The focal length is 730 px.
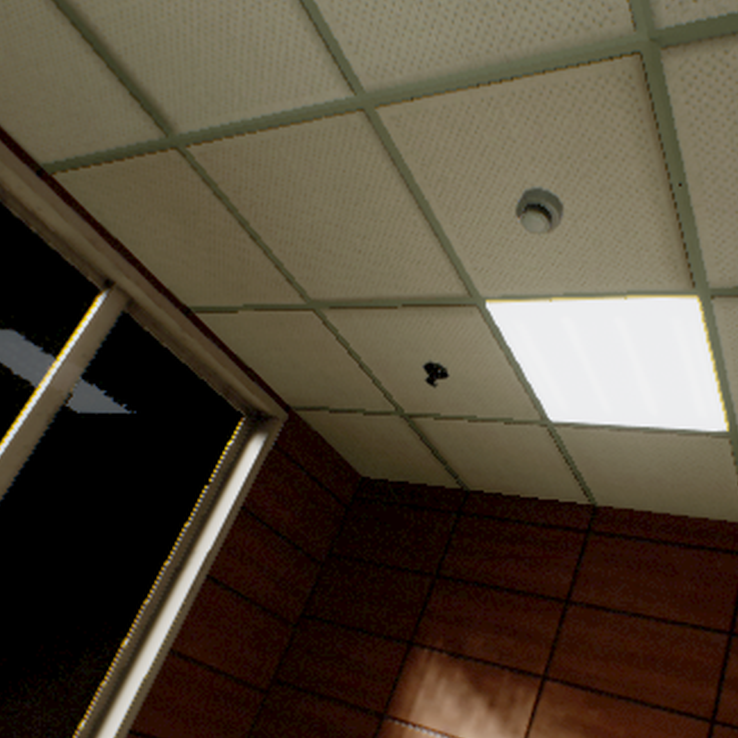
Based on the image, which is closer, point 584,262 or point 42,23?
point 584,262

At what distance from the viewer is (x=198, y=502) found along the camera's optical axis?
4865 millimetres

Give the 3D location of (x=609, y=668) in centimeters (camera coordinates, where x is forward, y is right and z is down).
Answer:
(388, 141, 175)

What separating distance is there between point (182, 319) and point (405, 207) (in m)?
1.96

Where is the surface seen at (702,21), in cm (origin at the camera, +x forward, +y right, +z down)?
(202, 90, -91)

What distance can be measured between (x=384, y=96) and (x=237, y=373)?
2.53m

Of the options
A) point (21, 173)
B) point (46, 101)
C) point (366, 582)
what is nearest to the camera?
point (46, 101)

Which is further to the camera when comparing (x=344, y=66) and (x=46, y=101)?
(x=46, y=101)

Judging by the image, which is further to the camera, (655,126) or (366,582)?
(366,582)

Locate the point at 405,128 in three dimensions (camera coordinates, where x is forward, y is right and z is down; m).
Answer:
(2.76, 0.15, -0.82)

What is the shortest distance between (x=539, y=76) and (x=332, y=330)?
6.73 ft

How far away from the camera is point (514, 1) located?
2.21m

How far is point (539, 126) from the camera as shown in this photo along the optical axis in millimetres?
2491

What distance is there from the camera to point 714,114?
2.18m

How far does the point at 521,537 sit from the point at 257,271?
2.40 metres

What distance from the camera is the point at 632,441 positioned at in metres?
3.78

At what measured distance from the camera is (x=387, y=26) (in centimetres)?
247

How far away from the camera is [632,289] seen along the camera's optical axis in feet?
9.45

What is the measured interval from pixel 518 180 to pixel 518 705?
3008 millimetres

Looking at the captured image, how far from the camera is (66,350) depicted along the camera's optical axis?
4.22 meters

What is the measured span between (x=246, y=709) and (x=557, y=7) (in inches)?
179

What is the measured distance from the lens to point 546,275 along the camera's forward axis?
9.97 feet

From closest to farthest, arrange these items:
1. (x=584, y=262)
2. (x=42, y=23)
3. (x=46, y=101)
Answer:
(x=584, y=262) < (x=42, y=23) < (x=46, y=101)
